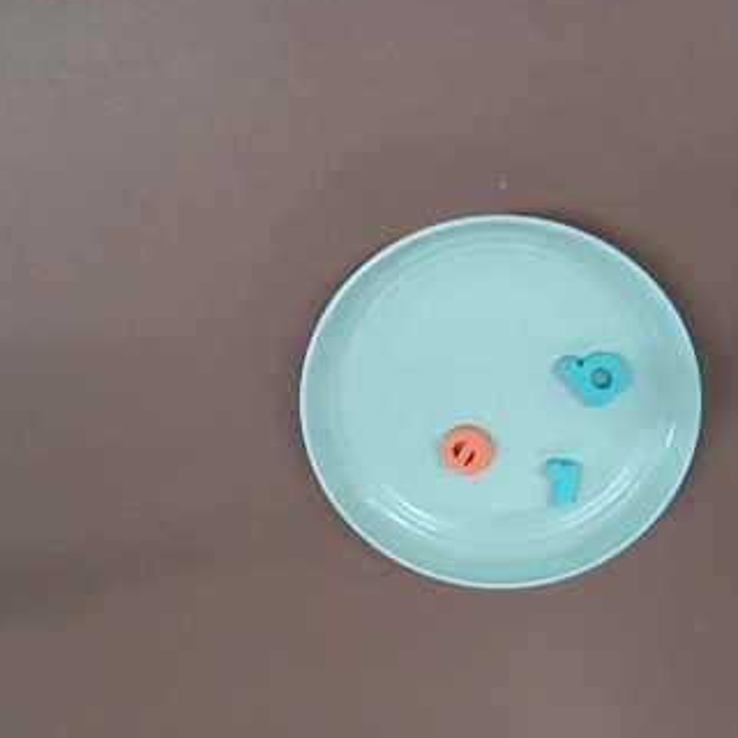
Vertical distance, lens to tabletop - 44 centimeters
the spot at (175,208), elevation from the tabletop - 0 centimeters
